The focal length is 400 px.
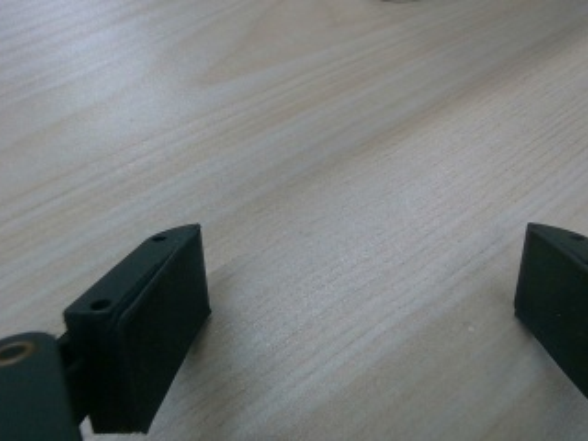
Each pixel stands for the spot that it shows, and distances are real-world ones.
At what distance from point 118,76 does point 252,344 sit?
0.114 meters

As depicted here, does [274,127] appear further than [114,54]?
No

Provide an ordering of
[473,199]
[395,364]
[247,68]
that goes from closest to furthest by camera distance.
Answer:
[395,364], [473,199], [247,68]

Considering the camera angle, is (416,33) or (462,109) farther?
(416,33)

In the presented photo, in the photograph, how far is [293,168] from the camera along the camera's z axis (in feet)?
0.429

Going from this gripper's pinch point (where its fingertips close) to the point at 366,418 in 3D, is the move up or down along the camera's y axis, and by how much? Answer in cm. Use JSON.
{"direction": "down", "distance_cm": 4.0}

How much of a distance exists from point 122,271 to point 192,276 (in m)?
0.015

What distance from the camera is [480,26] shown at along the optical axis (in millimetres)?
159

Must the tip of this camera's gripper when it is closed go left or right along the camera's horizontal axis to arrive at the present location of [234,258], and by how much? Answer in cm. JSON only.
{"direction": "left", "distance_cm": 3.8}

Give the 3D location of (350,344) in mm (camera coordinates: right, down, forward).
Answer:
(15, 32, 103)

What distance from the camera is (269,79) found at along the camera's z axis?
0.151 meters

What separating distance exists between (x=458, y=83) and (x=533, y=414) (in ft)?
0.369

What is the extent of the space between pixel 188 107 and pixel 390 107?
0.237 ft

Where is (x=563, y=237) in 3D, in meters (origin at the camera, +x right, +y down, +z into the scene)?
(0.056, 0.004, 0.077)

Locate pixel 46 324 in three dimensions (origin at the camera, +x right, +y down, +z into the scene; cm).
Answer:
(-6.5, 2.7, 11.1)

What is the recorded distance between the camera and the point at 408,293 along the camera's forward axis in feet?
0.354

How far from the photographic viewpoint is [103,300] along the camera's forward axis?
65 millimetres

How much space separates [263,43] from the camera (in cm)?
16.1

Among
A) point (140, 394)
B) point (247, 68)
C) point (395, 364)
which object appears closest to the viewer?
point (140, 394)

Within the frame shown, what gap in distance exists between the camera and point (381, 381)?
3.84 inches

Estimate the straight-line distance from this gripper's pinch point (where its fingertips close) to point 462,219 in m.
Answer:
0.032

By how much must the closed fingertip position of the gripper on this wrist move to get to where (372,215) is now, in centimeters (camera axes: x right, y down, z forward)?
(0.3, -0.9, 0.8)

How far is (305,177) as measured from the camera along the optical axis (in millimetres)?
129

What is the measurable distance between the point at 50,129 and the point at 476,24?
169 mm

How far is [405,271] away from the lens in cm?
11.1

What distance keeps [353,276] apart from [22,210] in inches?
4.03
